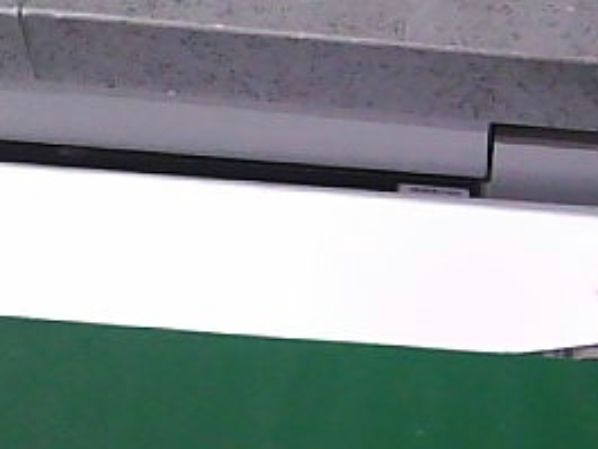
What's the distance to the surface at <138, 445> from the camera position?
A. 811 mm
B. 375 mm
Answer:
B
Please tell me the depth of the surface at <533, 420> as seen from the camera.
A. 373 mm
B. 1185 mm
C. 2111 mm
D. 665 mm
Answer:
A
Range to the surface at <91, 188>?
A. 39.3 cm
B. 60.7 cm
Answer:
B
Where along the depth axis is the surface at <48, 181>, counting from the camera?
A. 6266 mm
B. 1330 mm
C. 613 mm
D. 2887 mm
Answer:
C
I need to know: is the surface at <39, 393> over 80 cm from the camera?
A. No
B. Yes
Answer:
A
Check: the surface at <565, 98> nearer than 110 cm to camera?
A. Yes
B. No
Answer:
A
